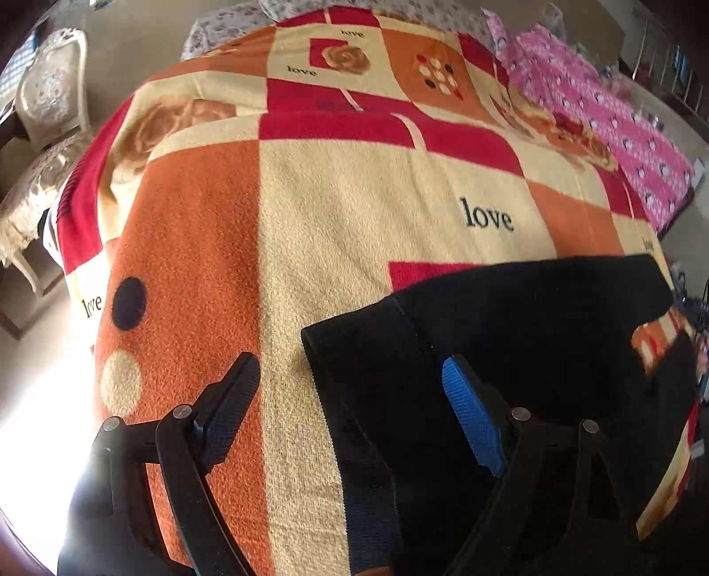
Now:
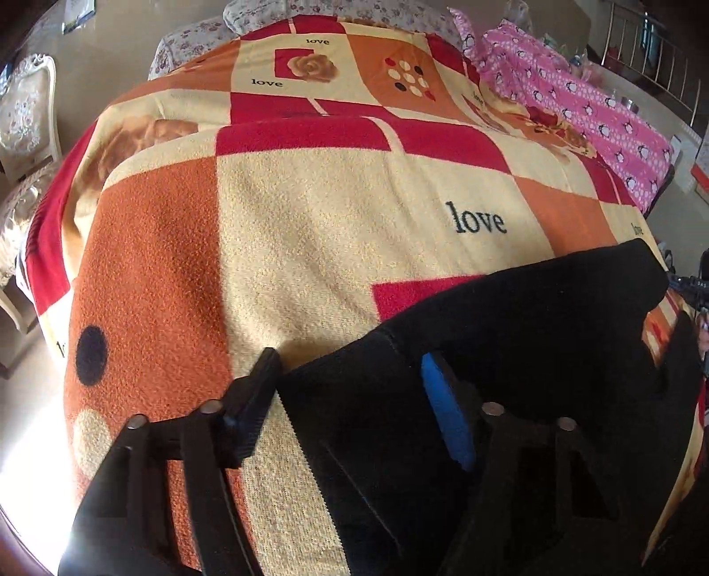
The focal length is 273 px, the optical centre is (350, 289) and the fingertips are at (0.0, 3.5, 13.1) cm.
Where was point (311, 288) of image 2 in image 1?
[337, 259]
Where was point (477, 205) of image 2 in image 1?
[488, 203]
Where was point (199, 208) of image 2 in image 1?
[242, 184]
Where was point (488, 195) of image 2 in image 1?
[500, 195]
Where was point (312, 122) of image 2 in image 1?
[346, 116]
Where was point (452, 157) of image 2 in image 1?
[470, 158]
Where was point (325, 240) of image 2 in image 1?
[352, 220]
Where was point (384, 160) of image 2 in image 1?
[408, 155]
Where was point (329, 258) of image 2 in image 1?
[354, 236]
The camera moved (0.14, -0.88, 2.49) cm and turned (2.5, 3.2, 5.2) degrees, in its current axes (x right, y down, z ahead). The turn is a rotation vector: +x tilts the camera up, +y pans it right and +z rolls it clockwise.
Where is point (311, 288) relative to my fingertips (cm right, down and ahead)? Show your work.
In image 1: (337, 259)
Lens distortion: small
With the camera's turn undone = (337, 259) rotated by (-2.5, -3.2, -5.2) degrees = (320, 273)
Disparity in y = 273 - 288 = -15 px
Pixels from centre = 273 - 289 = -16 px
Depth = (focal length * move down - pixels from centre * move ahead) / disparity = (273 * (-0.88) - (-16) * 2.49) / (-15) = (-240.24 - (-39.84)) / (-15) = -200.4 / (-15) = 13.4 cm
Right of the camera = (x - centre x) * depth / focal length = (311 - 350) * 13.4 / 273 = -1.9 cm
Down from the camera = (y - centre y) * depth / focal length = (288 - 289) * 13.4 / 273 = 0.0 cm
Offset = (right, down, depth) - fingertips = (-1.9, 0.0, 13.4) - (0.0, 3.5, 13.1) = (-1.9, -3.5, 0.3) cm
If I closed now, would that point be between the fingertips? no
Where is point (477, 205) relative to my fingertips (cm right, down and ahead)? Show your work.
In image 1: (488, 203)
Lens distortion: too large to triangulate
Depth ~ 19.0 cm
Right of the camera ~ 9.9 cm
Down from the camera ~ -6.6 cm
Offset = (right, down, depth) - fingertips = (9.9, -6.6, 19.0) - (0.0, 3.5, 13.1) = (9.9, -10.1, 5.9) cm
If I closed now, would that point be between the fingertips? no
